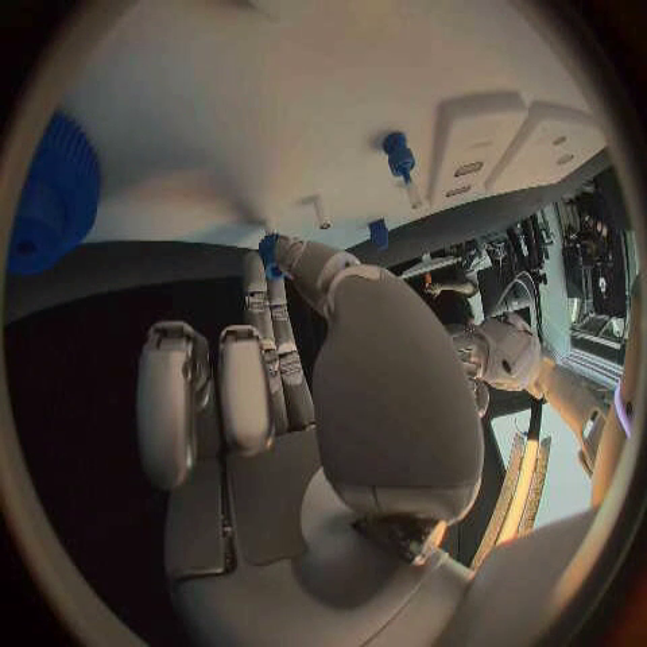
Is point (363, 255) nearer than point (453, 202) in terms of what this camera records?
No

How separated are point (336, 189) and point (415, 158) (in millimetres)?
58

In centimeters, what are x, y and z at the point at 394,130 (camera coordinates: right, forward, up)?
(3.9, 6.8, 8.0)

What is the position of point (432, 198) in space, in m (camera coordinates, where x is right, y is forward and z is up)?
(0.108, 0.138, 0.096)

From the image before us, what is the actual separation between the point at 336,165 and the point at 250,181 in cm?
4.9

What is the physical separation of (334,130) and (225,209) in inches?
2.85

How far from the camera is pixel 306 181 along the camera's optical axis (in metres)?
0.10

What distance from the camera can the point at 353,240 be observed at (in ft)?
0.77

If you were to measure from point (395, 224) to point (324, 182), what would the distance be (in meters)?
0.14

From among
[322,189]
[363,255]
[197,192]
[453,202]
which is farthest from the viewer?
[363,255]

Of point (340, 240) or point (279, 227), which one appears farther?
point (340, 240)

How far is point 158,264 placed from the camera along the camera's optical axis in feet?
0.41

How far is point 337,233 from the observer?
0.20m

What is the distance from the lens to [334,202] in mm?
130

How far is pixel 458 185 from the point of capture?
111 mm

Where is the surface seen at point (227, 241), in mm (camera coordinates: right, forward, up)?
(-74, 131, 54)

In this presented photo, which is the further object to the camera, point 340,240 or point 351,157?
point 340,240

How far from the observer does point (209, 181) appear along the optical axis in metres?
0.07

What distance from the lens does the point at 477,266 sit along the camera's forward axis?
972 mm

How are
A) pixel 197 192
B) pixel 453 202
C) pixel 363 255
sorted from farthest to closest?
pixel 363 255 → pixel 453 202 → pixel 197 192

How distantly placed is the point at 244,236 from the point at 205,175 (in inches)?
2.74

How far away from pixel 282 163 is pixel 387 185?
0.281 feet

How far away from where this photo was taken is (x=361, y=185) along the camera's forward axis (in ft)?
0.38
